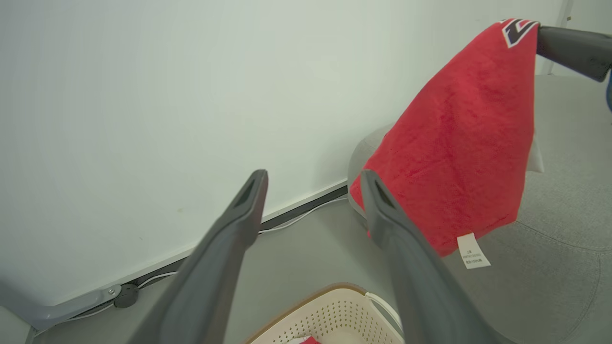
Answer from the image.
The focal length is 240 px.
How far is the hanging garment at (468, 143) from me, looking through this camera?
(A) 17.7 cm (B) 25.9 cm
A
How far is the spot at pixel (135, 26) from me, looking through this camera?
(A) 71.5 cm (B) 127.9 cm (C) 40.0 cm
C
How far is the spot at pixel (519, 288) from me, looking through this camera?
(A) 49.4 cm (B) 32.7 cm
B
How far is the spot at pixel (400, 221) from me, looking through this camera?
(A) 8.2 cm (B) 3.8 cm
A
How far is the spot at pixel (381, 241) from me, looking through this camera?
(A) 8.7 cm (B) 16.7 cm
A
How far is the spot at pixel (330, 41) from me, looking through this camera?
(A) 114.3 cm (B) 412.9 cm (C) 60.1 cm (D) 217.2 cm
C
